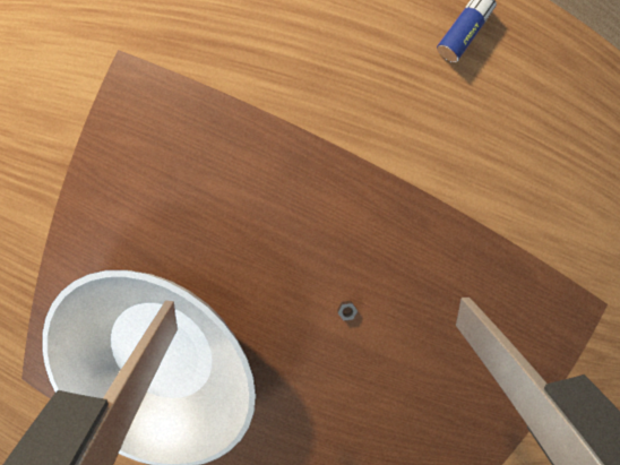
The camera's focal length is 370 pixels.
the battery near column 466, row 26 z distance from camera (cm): 17.1
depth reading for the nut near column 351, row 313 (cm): 20.6
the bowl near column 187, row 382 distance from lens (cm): 21.0
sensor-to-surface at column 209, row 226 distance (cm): 19.8
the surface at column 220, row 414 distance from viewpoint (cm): 19.8
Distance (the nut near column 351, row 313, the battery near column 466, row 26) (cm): 17.5
